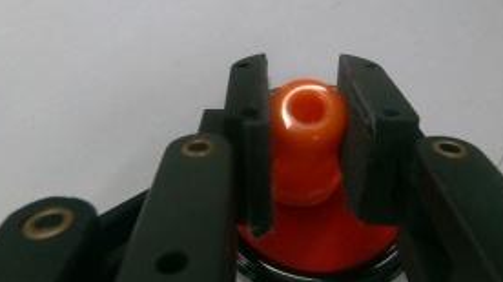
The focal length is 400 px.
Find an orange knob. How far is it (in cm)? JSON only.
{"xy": [308, 117], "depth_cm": 10.2}
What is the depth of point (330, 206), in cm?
10.4
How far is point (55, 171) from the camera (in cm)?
12.8
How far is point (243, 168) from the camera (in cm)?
8.0
